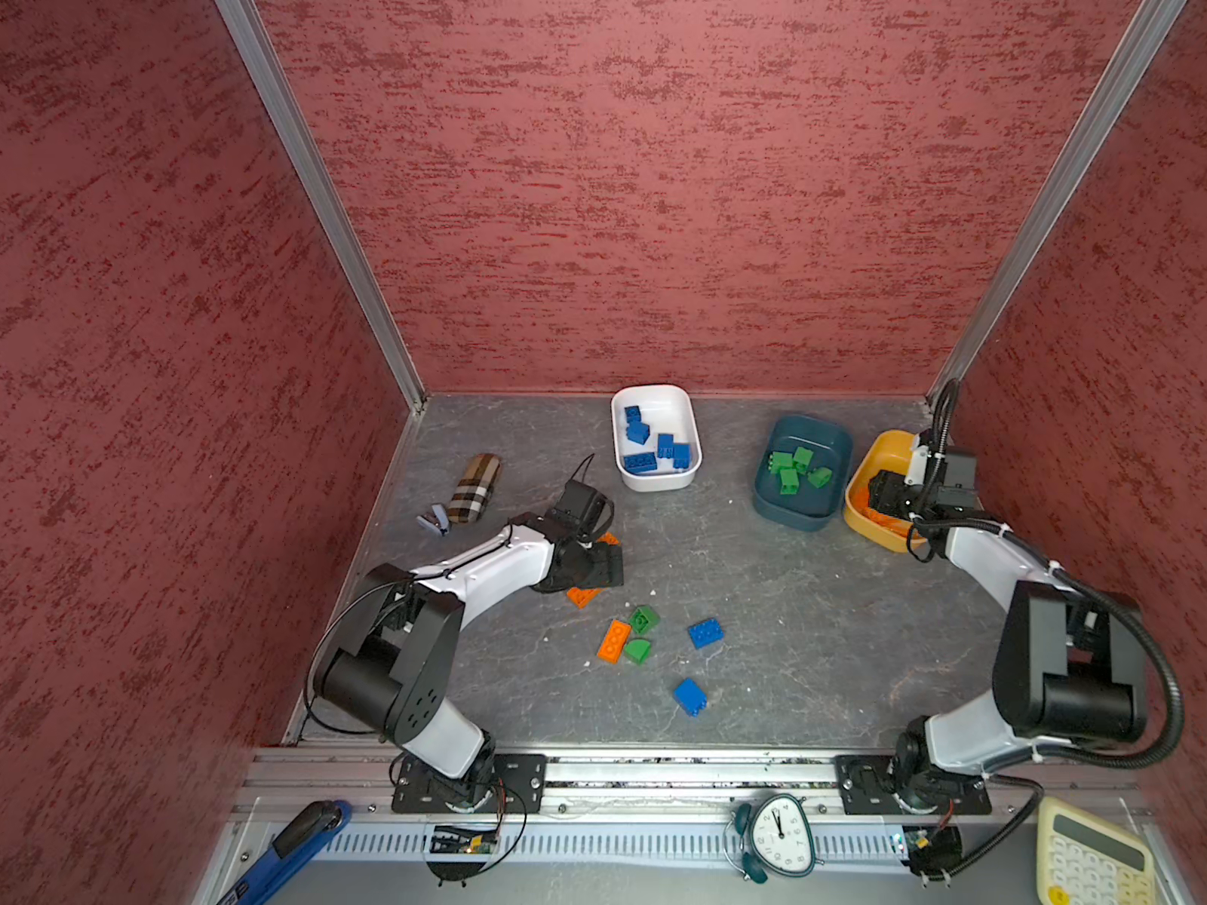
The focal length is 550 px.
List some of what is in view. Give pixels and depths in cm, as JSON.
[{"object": "yellow calculator", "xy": [1084, 858], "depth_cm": 68.8}, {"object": "white analog clock", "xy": [772, 834], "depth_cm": 68.8}]
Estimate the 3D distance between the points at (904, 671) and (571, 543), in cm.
57.8
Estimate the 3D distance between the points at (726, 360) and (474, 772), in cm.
87.6
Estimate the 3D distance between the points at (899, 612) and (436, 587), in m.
0.771
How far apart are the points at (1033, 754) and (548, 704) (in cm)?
61.9
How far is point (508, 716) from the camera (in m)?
0.822
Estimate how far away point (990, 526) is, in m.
0.645
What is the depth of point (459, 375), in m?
1.241
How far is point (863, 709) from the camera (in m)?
0.827
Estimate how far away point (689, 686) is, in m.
0.842
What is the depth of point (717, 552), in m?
1.000
